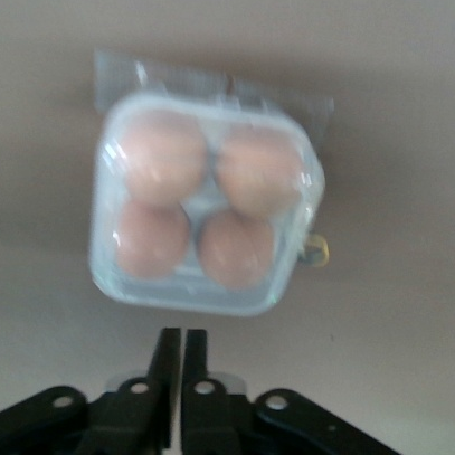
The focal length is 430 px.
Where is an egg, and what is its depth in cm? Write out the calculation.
Pixel: (235, 248)
Endpoints: (199, 240), (271, 261)
Size in pixels = √((271 − 199)² + (261 − 240)²) = 75 px
Physical size ≈ 3.8 cm
Distance from the camera = focal length × physical size / size in pixels = 430 × 3.8 / 75 = 21.8 cm
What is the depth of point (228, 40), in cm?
22.1
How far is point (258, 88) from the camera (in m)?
0.23
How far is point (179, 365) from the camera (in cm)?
14.9
